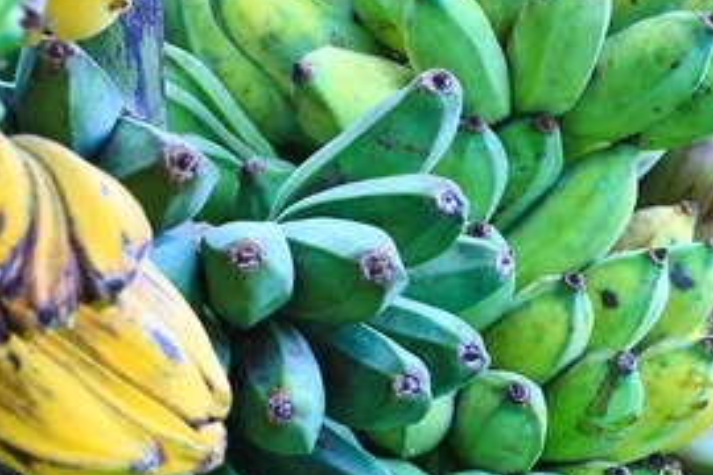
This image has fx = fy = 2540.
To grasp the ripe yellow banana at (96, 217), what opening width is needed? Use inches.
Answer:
About 1.2 inches.
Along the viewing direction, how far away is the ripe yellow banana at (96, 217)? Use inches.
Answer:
About 41.8 inches.
